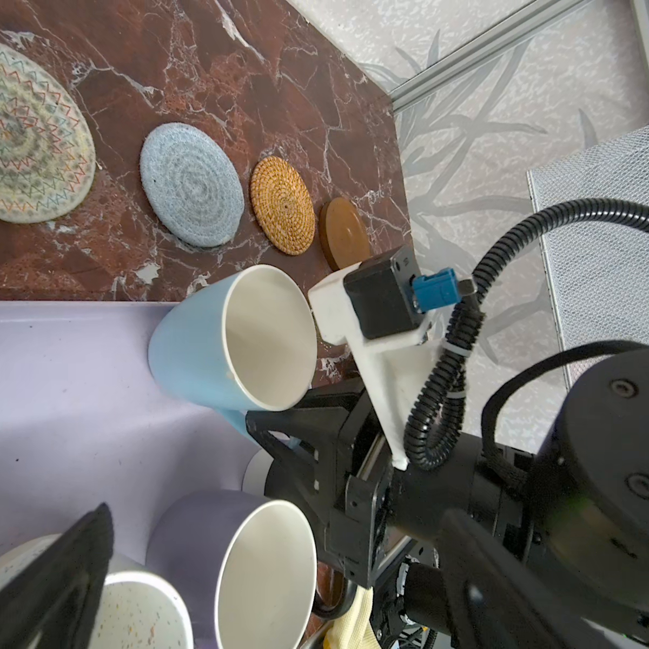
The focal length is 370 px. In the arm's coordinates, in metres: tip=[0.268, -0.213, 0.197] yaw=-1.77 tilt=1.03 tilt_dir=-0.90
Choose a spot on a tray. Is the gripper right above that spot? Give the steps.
Tray: at (43, 424)
Spot straight below the gripper: (42, 473)
Offset right in the image ≈ -0.003 m
Offset up in the image ≈ 0.026 m
Image right, in the arm's axes = (cos(yaw), sin(yaw)) = (cos(-1.77), sin(-1.77)) = (-0.198, -0.980)
Image up, in the arm's axes = (-sin(yaw), cos(yaw)) = (0.980, -0.198)
Move = offset right × image right + offset up × image up = -0.003 × (-0.198, -0.980) + 0.026 × (0.980, -0.198) = (0.026, -0.002) m
New position = tip + move = (0.268, -0.213) + (0.026, -0.002) = (0.294, -0.215) m
Distance to move = √(0.026² + (-0.002)²) = 0.026 m
Lined up (within 0.02 m)? 0.026 ≥ 0.02, so no
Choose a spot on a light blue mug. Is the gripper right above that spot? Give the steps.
Light blue mug: at (252, 305)
Spot straight below the gripper: (42, 473)
Offset right in the image ≈ 0.097 m
Offset up in the image ≈ 0.102 m
Image right, in the arm's axes = (cos(yaw), sin(yaw)) = (cos(-1.77), sin(-1.77)) = (-0.198, -0.980)
Image up, in the arm's axes = (-sin(yaw), cos(yaw)) = (0.980, -0.198)
Move = offset right × image right + offset up × image up = 0.097 × (-0.198, -0.980) + 0.102 × (0.980, -0.198) = (0.081, -0.115) m
New position = tip + move = (0.268, -0.213) + (0.081, -0.115) = (0.349, -0.328) m
Distance to move = √(0.081² + (-0.115)²) = 0.141 m
Lined up (within 0.02 m)? 0.141 ≥ 0.02, so no
